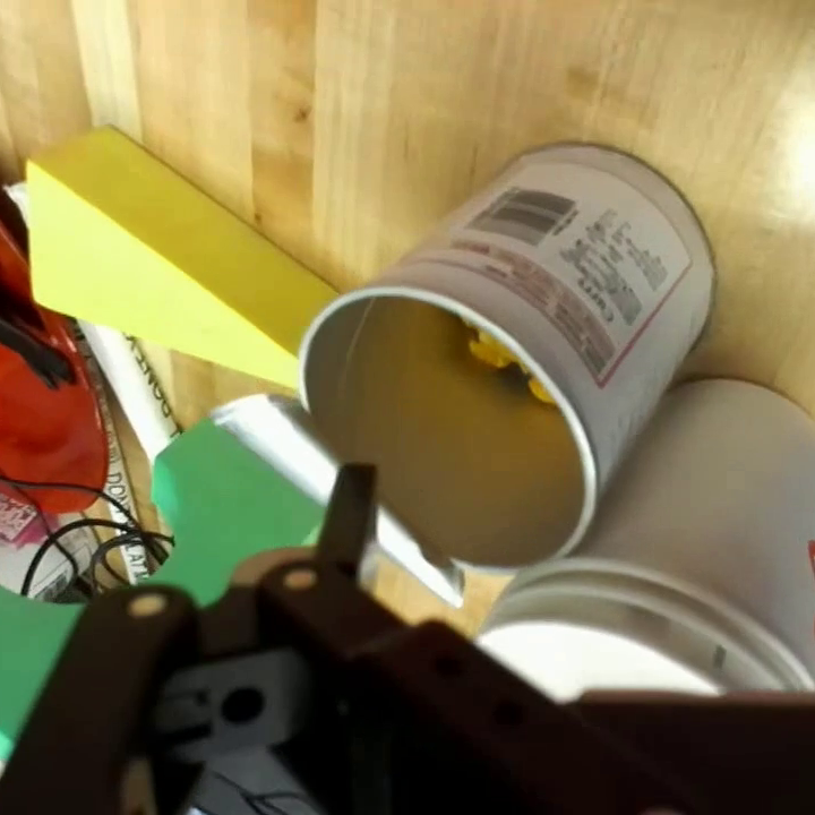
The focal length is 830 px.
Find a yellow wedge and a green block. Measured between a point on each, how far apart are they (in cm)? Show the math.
Yellow wedge: at (172, 265), depth: about 28.1 cm
Green block: at (228, 509), depth: about 35.4 cm
Offset across the image: about 9.2 cm
Depth offset = 35.4 - 28.1 = 7.3 cm
Total distance = sqrt(offset across the image^2 + depth offset^2) = sqrt(9.2^2 + 7.3^2) = 11.7 cm
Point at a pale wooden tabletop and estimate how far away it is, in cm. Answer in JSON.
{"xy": [806, 68], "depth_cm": 18.4}
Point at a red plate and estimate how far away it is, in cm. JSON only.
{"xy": [14, 431], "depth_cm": 48.7}
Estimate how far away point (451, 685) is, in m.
0.086
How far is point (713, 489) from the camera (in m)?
0.192
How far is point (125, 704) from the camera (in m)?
0.088
